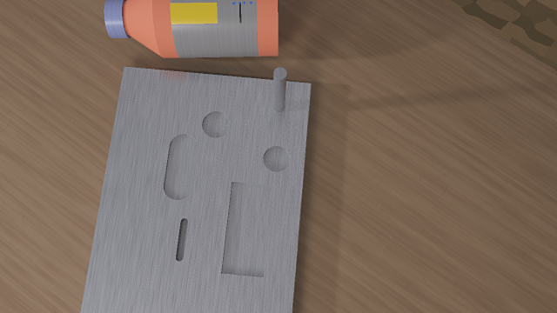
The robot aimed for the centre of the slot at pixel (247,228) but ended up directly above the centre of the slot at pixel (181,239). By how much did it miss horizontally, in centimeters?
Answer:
approx. 4.8 cm
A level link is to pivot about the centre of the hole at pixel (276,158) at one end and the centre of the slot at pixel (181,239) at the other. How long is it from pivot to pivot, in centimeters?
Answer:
approx. 9.1 cm
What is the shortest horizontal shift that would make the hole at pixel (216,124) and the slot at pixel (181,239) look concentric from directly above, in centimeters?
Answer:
approx. 9.0 cm
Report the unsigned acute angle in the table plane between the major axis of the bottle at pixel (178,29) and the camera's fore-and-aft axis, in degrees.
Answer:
approx. 87 degrees
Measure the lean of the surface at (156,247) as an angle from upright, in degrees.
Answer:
approx. 90 degrees
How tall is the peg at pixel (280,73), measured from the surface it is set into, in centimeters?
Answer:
approx. 6.6 cm
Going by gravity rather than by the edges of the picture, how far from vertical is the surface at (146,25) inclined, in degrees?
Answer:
approx. 38 degrees
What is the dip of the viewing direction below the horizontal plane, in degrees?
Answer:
approx. 76 degrees
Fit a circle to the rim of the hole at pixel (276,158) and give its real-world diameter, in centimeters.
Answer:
approx. 2.0 cm
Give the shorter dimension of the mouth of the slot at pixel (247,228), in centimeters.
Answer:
approx. 3.0 cm
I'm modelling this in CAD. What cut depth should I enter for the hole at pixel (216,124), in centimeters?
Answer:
approx. 0.4 cm
